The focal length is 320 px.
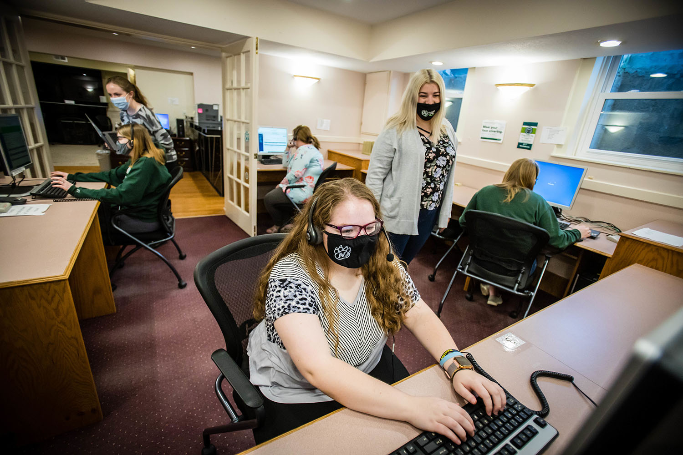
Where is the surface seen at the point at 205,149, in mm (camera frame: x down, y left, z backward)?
(-1392, 2430, -5723)

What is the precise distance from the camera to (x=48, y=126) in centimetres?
716

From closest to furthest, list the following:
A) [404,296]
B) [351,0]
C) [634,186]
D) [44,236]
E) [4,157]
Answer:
[404,296], [44,236], [4,157], [634,186], [351,0]

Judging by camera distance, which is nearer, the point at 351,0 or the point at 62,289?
the point at 62,289

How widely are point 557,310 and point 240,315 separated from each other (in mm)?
1199

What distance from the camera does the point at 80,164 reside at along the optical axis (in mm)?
6398

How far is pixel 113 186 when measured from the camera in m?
2.59

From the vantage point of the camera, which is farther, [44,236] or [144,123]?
[144,123]

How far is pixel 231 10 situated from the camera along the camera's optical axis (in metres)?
2.86

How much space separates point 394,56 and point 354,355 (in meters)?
3.32

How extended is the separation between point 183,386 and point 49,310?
0.73 metres

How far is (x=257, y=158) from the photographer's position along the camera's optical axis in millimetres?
3189

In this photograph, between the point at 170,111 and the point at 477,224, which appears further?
the point at 170,111

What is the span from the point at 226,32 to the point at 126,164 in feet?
4.88

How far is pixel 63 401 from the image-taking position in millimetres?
1330

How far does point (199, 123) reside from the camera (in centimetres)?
586

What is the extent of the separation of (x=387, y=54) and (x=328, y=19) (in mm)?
712

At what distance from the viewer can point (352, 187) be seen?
39.6 inches

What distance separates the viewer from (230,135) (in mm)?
3770

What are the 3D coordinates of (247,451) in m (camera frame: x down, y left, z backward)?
(0.46, 0.19, -0.66)

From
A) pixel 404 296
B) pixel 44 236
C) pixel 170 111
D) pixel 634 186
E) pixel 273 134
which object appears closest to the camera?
pixel 404 296

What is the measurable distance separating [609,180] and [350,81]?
11.0 feet

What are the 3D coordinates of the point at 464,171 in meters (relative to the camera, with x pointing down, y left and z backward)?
(-0.63, -1.38, -3.62)
